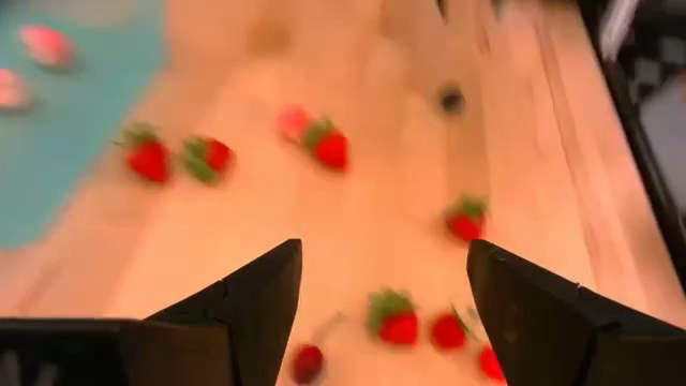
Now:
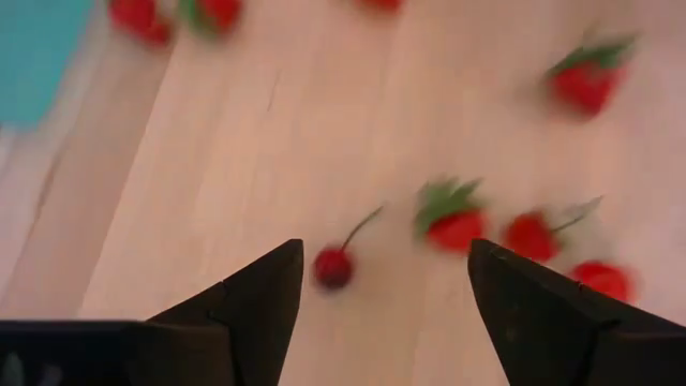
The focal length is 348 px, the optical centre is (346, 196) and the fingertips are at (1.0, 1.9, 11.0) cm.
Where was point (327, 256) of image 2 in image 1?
[299, 354]
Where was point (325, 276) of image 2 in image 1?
[298, 371]
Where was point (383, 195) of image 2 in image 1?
[341, 304]
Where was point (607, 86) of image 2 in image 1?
[478, 229]
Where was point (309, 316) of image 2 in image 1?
out of view
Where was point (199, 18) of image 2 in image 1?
[200, 166]
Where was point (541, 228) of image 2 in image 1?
[457, 323]
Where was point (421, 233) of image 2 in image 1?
[372, 334]
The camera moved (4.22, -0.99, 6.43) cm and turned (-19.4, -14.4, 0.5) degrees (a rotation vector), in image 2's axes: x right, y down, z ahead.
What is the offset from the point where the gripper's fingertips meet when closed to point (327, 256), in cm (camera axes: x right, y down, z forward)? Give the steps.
In image 1: (299, 354)
Lens distortion: small
With the camera's turn undone = (299, 354) rotated by (19.4, 14.4, -0.5) degrees = (389, 226)
Shift in x = 389 - 327 = 62 px
Pixels from centre = 389 - 346 = 43 px
Depth = (focal length * move right - pixels from centre * move ahead) / shift = (348 * 4.22 - 43 * 6.43) / 62 = (1468.56 - 276.49) / 62 = 1192.07 / 62 = 19.2 cm
Right of the camera = (x - centre x) * depth / focal length = (327 - 346) * 19.2 / 348 = -1.0 cm
Down from the camera = (y - centre y) * depth / focal length = (256 - 196) * 19.2 / 348 = 3.3 cm
From the fingertips = (right, down, depth) - fingertips = (-1.0, 3.3, 19.2) - (1.0, 1.9, 11.0) = (-2.0, 1.4, 8.2) cm
Between the fingers? no
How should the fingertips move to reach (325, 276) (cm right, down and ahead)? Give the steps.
In image 1: (298, 371)
Lens distortion: small
With the camera's turn undone = (298, 371) rotated by (19.4, 14.4, -0.5) degrees = (388, 240)
Shift in x = 388 - 325 = 63 px
Pixels from centre = 388 - 346 = 42 px
Depth = (focal length * move right - pixels from centre * move ahead) / shift = (348 * 4.22 - 42 * 6.43) / 63 = (1468.56 - 270.06) / 63 = 1198.5 / 63 = 19.0 cm
Right of the camera = (x - centre x) * depth / focal length = (325 - 346) * 19.0 / 348 = -1.1 cm
Down from the camera = (y - centre y) * depth / focal length = (276 - 196) * 19.0 / 348 = 4.4 cm
From the fingertips = (right, down, depth) - fingertips = (-1.1, 4.4, 19.0) - (1.0, 1.9, 11.0) = (-2.1, 2.5, 8.0) cm
Between the fingers? no
